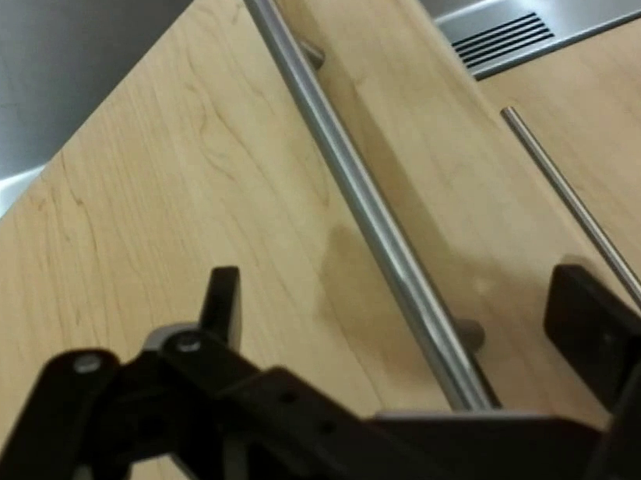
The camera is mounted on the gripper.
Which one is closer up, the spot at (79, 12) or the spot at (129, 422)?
The spot at (129, 422) is in front.

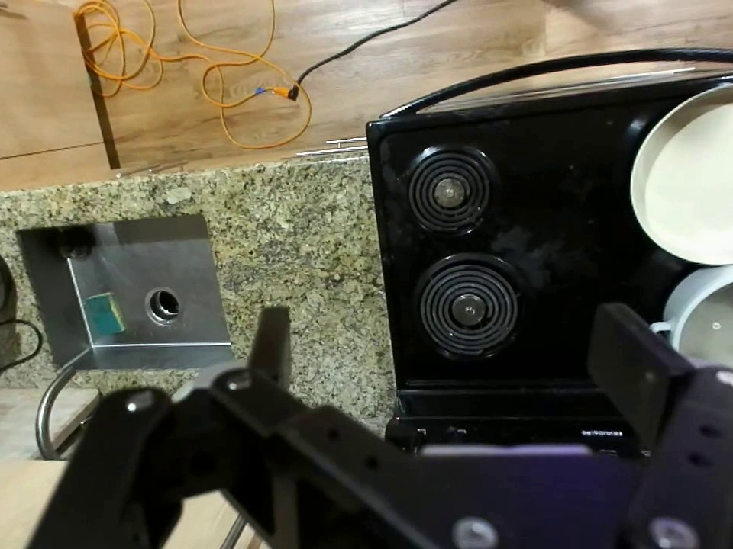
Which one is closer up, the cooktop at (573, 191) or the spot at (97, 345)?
The cooktop at (573, 191) is in front.

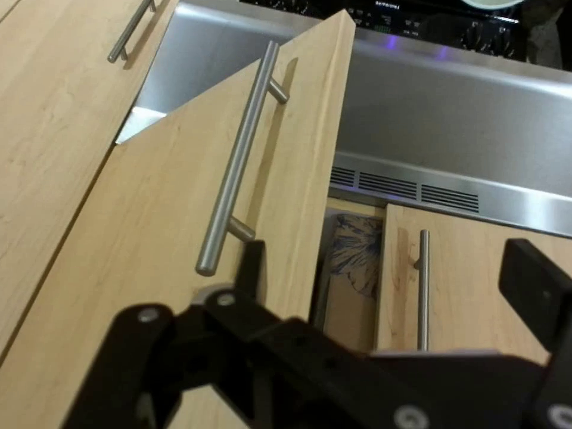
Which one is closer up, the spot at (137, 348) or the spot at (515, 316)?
The spot at (137, 348) is in front.

